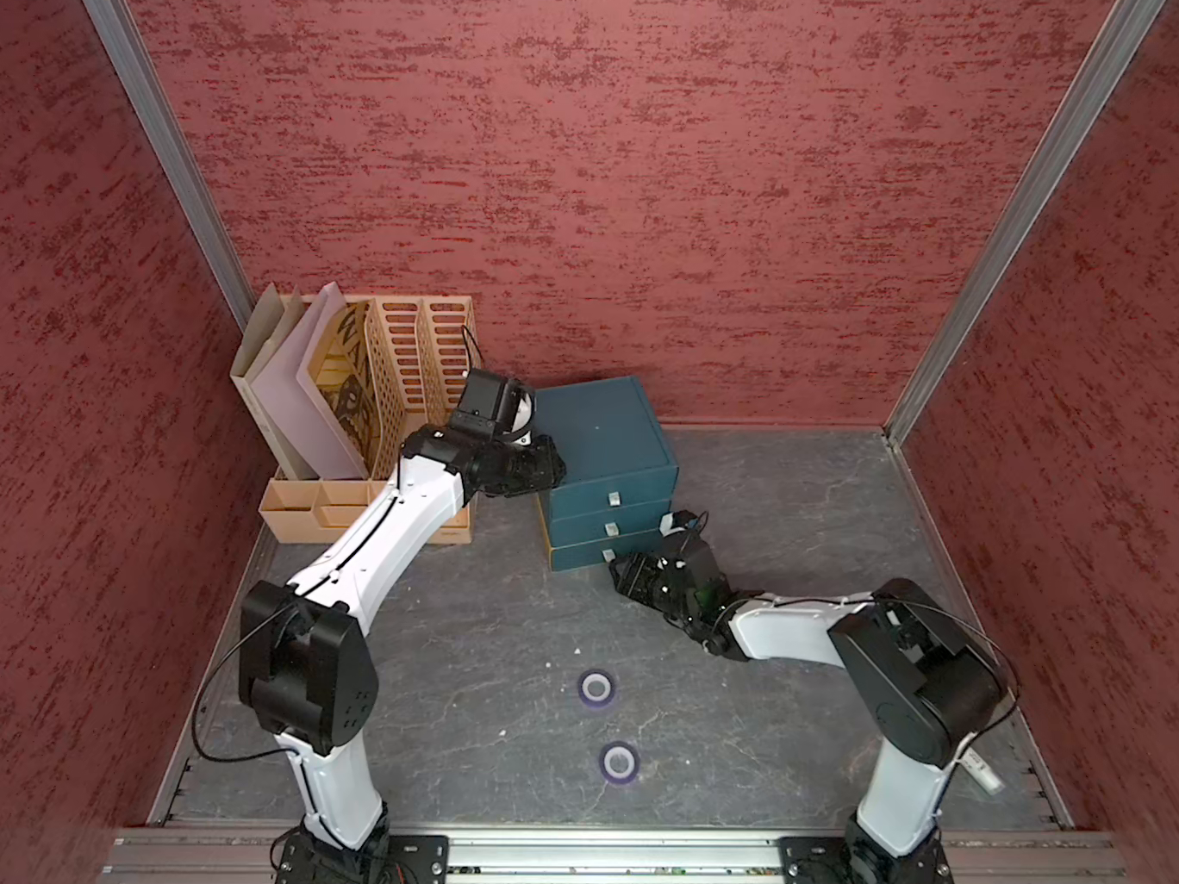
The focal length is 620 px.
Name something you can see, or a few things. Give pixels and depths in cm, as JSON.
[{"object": "aluminium base rail", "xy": [506, 874], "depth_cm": 76.9}, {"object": "yellow illustrated book", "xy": [336, 373], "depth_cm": 98.7}, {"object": "lilac folder", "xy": [274, 382], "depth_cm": 90.1}, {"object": "beige cardboard folder", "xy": [273, 318], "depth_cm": 97.5}]
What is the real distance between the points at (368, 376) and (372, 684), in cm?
66.8
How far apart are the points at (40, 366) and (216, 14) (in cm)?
46.8
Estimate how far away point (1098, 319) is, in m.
0.80
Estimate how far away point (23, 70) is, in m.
0.64
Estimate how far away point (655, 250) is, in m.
0.97
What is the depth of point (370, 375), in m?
1.05
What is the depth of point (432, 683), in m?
0.91
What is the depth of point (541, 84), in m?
0.80
